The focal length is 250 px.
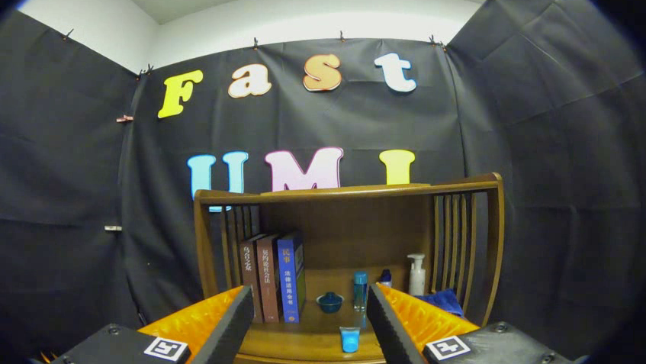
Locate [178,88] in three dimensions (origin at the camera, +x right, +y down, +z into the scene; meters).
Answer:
(-0.831, -0.633, 1.189)

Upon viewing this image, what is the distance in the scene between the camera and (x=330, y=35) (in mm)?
1341

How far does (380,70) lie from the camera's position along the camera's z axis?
1.151m

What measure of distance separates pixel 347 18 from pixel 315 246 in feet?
5.550

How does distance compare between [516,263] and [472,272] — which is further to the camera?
[516,263]

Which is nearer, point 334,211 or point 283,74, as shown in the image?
point 334,211

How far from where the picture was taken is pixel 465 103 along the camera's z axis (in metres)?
1.060

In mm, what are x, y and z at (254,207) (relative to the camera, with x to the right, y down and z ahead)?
(-198, 87, 709)

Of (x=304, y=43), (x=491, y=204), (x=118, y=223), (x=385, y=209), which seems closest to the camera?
(x=491, y=204)

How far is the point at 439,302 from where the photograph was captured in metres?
0.467

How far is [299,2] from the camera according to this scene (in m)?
1.474

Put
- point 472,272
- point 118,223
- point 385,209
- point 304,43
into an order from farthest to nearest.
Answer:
point 304,43 > point 118,223 > point 385,209 > point 472,272

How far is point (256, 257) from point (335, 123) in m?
0.779

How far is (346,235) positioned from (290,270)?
0.226 m

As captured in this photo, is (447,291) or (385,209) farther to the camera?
(385,209)

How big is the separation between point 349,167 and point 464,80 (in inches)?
33.29

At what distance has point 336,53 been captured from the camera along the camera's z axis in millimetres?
1196

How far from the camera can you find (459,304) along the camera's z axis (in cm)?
45.1

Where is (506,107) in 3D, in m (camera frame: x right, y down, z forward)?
(0.788, -0.371, 0.811)

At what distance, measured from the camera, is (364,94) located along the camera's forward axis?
1126 millimetres

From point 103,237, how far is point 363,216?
124.0cm

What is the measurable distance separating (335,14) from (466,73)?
1043 mm

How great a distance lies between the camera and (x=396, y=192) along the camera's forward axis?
1.212 feet
